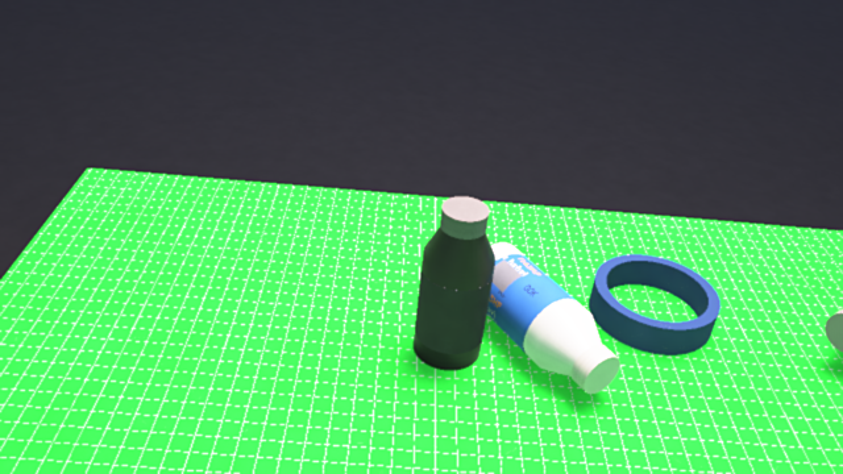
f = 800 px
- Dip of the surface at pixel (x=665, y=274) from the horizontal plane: 90°
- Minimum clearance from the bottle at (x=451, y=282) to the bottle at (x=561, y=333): 1.0 cm
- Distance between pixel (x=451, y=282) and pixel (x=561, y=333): 8.2 cm
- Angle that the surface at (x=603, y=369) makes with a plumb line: 1°
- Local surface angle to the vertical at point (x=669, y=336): 1°
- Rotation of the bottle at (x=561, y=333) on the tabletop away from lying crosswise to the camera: 59°
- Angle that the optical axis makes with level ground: 33°
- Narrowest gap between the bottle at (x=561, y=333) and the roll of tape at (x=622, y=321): 3.2 cm
